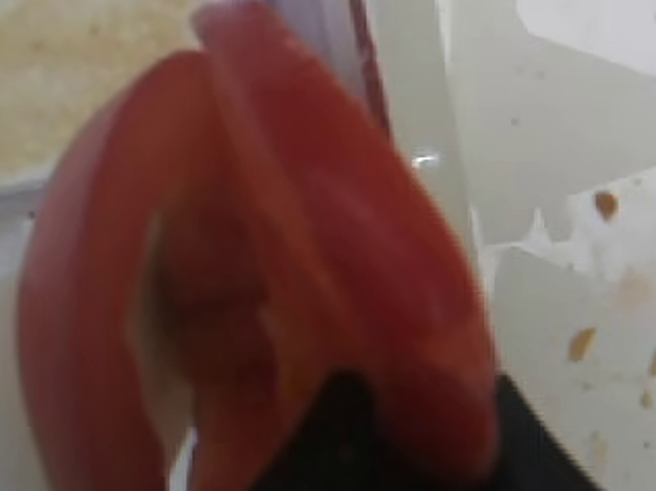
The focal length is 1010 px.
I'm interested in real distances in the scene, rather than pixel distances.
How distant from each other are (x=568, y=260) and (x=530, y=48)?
3.4 centimetres

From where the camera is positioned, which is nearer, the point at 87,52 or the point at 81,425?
the point at 81,425

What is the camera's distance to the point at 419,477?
10.0cm

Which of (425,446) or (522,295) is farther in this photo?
(522,295)

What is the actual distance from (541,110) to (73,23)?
7.0 cm

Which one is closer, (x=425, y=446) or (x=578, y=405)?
(x=425, y=446)

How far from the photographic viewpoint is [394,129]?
0.494ft

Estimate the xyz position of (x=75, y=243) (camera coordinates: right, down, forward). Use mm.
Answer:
(-25, 0, 104)

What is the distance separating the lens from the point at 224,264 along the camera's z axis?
0.384 feet

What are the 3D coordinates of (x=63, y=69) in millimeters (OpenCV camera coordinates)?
(-39, -26, 153)

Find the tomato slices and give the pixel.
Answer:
[338, 324]

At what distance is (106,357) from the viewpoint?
103 millimetres

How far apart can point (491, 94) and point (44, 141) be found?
68 millimetres

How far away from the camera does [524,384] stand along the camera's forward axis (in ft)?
0.539

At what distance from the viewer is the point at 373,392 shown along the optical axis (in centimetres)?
10.9

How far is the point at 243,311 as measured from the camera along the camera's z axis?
0.119 m

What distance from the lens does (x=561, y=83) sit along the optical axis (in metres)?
0.146

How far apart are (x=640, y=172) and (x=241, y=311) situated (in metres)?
0.068
